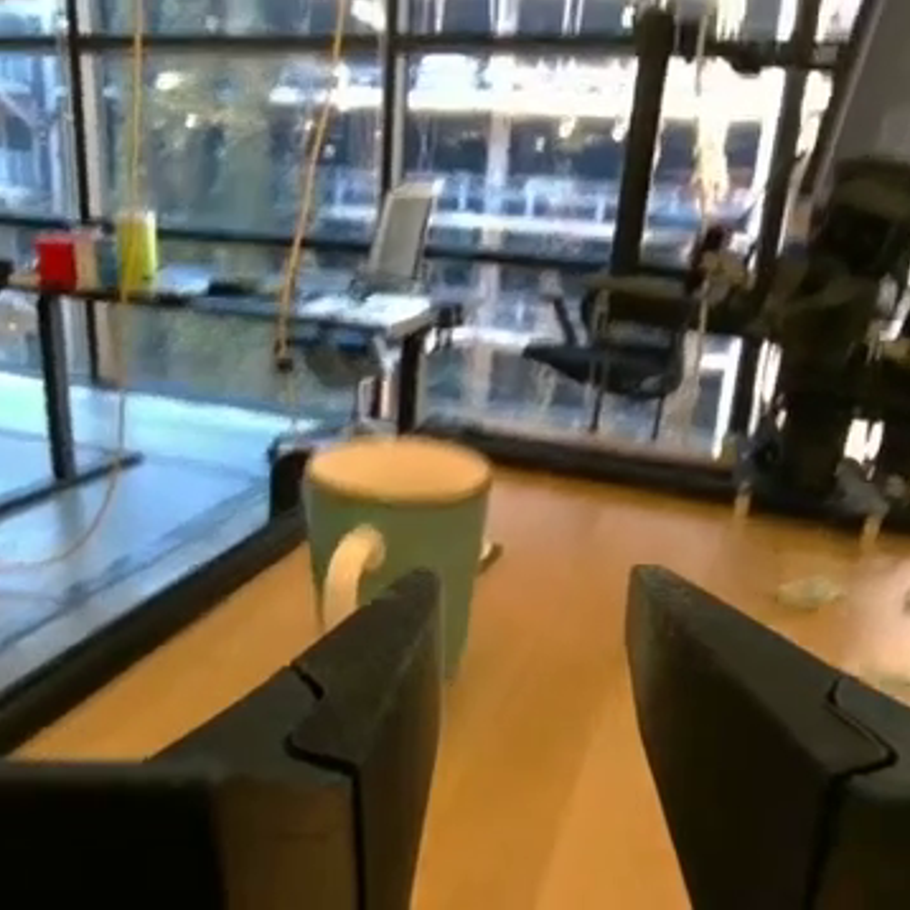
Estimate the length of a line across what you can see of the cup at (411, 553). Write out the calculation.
Actual size ≈ 8.7 cm
Edge pixels: (309, 533), (478, 566)
Apparent size = √((478 − 309)² + (566 − 533)²) = 172 px
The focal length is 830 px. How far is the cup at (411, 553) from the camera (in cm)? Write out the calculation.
Distance from the camera = focal length × actual size / apparent size = 830 × 8.7 / 172 = 42.0 cm
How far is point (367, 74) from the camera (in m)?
3.412
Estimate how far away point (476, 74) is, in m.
3.287
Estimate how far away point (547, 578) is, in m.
0.585
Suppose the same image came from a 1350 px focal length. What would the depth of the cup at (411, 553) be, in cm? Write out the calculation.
Distance from the camera = focal length × actual size / apparent size = 1350 × 8.7 / 172 = 68.3 cm
